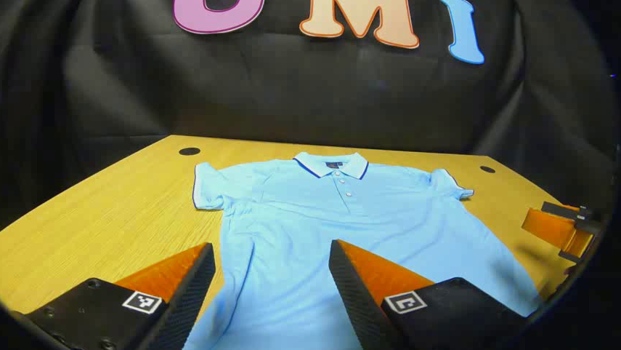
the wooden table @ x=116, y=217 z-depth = 24 centimetres
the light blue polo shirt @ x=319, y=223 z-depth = 30 centimetres
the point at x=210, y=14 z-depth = 42 centimetres
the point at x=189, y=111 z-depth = 56 centimetres
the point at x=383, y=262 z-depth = 12 centimetres
